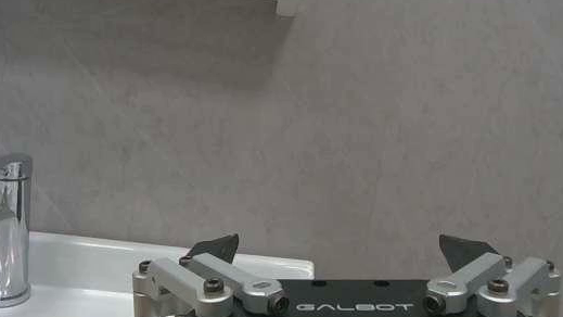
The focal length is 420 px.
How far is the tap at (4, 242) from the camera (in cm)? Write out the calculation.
Actual span ~ 19.3 cm
Edge pixels: (4, 155), (4, 306)
Apparent span = 306 - 155 = 151 px
Distance from the camera = focal length * actual span / apparent span = 420 * 19.3 / 151 = 53.7 cm
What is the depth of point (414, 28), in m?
0.640
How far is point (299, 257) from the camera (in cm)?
66.1
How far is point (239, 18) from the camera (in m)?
0.606
